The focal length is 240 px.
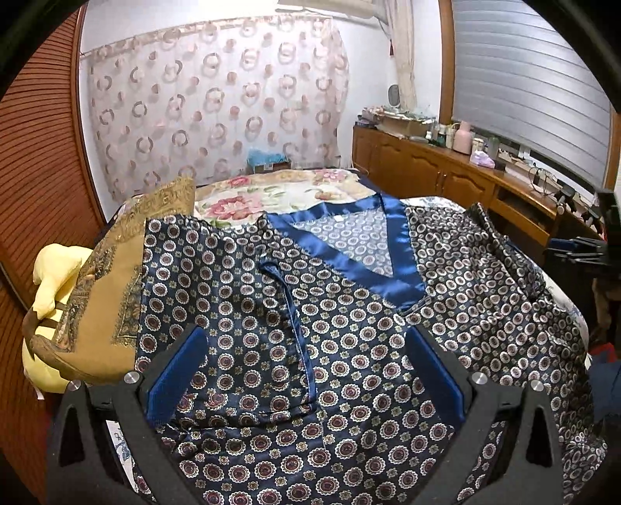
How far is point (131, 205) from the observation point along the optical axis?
3.309ft

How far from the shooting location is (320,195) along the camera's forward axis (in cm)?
107.6

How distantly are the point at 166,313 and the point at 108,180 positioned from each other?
2161 mm

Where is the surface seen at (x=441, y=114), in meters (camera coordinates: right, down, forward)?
(1.060, -1.148, 1.382)

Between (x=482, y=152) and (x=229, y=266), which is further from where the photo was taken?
(x=482, y=152)

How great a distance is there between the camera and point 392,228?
0.352m

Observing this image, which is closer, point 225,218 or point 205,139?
point 225,218

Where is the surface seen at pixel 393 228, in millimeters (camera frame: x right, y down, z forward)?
(137, -52, 352)

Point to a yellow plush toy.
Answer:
[51,272]

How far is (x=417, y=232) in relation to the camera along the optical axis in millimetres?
341

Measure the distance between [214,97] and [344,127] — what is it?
1.154 metres

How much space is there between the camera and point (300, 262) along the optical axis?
285mm

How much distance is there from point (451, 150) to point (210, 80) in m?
1.832

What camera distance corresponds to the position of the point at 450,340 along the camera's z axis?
19.5 centimetres

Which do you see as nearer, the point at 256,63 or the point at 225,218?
the point at 225,218

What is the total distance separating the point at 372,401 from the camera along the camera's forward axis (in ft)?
0.501

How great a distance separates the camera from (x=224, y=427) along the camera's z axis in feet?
0.446

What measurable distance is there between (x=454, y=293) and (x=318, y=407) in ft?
0.653

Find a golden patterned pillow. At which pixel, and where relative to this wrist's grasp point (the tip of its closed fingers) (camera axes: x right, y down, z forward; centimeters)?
[117, 280], offset (-19.8, -1.5, 6.6)
